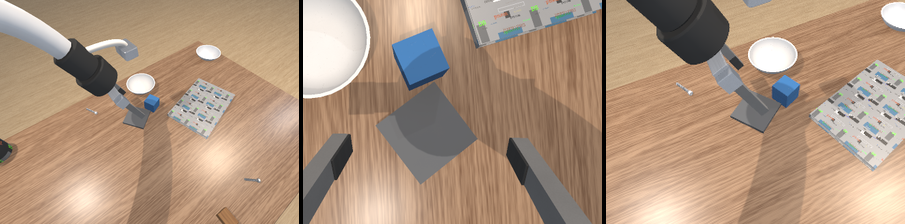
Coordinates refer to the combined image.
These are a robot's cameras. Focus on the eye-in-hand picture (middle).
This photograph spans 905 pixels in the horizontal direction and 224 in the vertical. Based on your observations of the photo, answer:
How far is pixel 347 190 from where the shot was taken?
8.24 inches

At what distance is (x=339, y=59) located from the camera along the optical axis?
20.8 cm

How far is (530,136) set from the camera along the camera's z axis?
251 millimetres

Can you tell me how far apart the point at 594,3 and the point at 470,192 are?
0.24 meters

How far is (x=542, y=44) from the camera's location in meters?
0.26

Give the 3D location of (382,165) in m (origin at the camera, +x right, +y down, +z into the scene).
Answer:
(-0.070, 0.054, 0.217)

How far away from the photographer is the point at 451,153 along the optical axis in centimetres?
22.5

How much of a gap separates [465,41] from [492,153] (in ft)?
0.40

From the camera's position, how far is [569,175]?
25.9 cm

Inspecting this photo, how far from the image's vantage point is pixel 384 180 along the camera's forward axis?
0.712 feet

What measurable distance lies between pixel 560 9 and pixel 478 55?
10.0 centimetres

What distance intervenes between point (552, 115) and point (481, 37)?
0.380 ft

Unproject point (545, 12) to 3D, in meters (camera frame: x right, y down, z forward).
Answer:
(0.097, -0.105, 0.247)

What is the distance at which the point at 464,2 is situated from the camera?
231 millimetres
